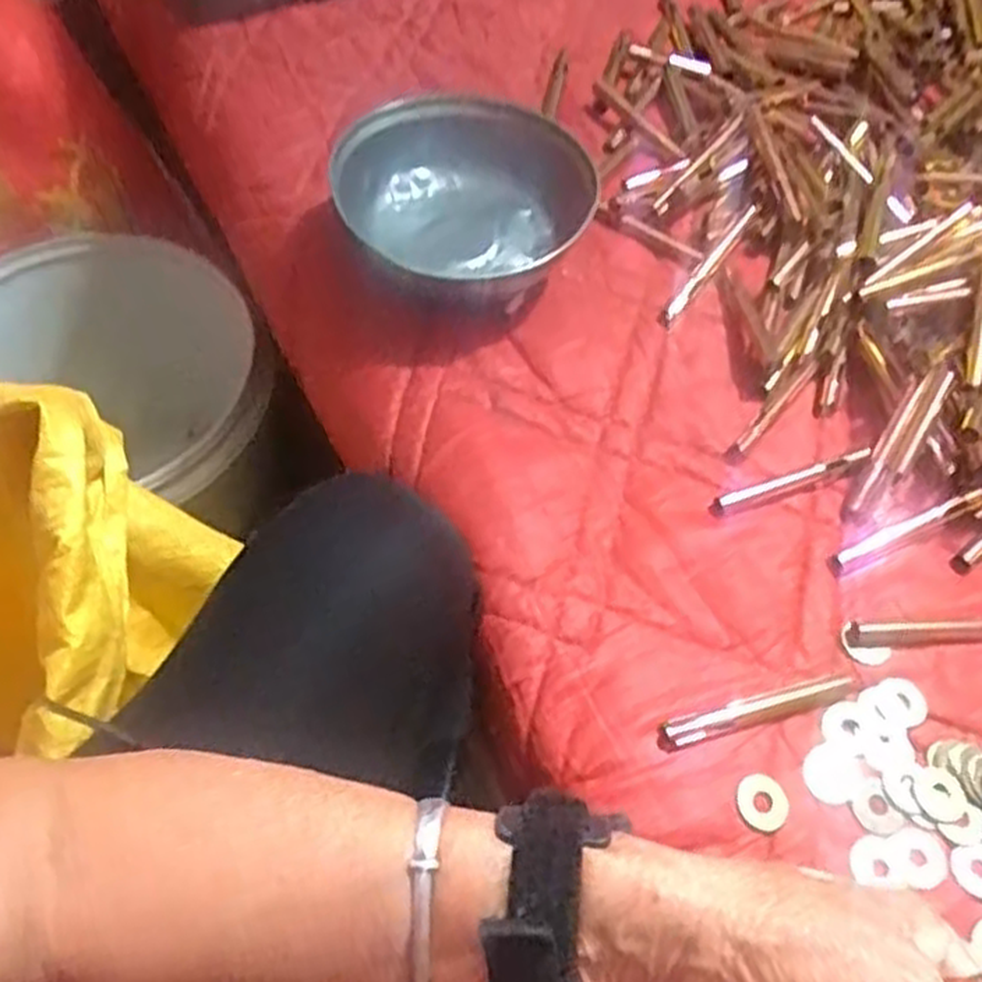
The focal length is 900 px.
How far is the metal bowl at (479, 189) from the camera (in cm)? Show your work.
Opposite edges: (328, 191), (600, 191)
Actual size: about 15.3 cm
Apparent size = 600 - 328 = 272 px
Distance = focal length * actual size / apparent size = 900 * 15.3 / 272 = 50.6 cm
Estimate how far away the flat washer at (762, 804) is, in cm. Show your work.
Opposite edges: (762, 773), (762, 834)
Actual size: about 2.5 cm
Apparent size = 834 - 773 = 61 px
Distance = focal length * actual size / apparent size = 900 * 2.5 / 61 = 36.9 cm
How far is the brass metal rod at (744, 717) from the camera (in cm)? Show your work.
Opposite edges: (658, 739), (854, 681)
Actual size: about 8.8 cm
Apparent size = sqrt((854 - 658)^2 + (739 - 681)^2) = 204 px
Distance = focal length * actual size / apparent size = 900 * 8.8 / 204 = 38.8 cm
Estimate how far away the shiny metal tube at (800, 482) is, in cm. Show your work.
Opposite edges: (710, 508), (869, 457)
Actual size: about 8.4 cm
Apparent size = sqrt((869 - 710)^2 + (508 - 457)^2) = 167 px
Distance = focal length * actual size / apparent size = 900 * 8.4 / 167 = 45.3 cm
